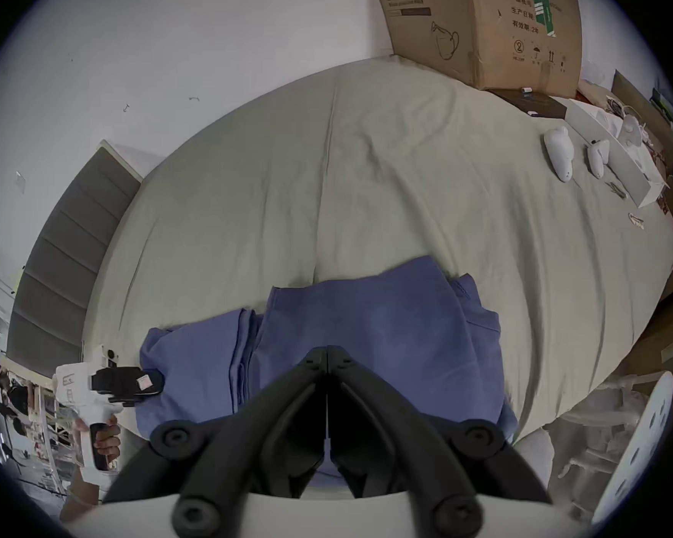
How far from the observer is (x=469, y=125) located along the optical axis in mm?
272

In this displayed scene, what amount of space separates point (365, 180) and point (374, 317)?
7.27 inches

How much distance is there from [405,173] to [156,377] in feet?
1.419

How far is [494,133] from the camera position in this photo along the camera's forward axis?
0.831 ft

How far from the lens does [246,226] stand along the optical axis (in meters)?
0.297

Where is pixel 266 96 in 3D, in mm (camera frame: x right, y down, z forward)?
(-276, -697, 664)

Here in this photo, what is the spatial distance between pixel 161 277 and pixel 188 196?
220mm

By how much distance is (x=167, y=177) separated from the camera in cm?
59.4

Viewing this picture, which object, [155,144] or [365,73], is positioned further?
[155,144]

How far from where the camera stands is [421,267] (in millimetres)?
192

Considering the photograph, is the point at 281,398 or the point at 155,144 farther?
the point at 155,144

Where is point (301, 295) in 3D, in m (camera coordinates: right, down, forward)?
(-0.033, 0.026, 0.207)

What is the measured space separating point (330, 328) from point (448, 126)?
0.363 metres

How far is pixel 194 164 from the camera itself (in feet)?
1.738

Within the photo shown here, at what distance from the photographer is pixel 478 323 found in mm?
151

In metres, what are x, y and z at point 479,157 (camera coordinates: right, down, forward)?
(0.206, -0.155, 0.238)

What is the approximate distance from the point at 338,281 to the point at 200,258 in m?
0.239

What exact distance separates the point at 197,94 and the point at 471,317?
1.192 metres

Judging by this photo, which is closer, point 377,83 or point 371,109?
point 371,109

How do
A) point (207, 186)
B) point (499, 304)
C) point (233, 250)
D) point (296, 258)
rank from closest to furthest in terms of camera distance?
point (499, 304) → point (296, 258) → point (233, 250) → point (207, 186)

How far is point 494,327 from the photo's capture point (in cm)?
14.5

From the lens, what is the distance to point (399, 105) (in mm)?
347

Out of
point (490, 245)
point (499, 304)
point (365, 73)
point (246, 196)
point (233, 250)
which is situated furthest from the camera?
point (365, 73)
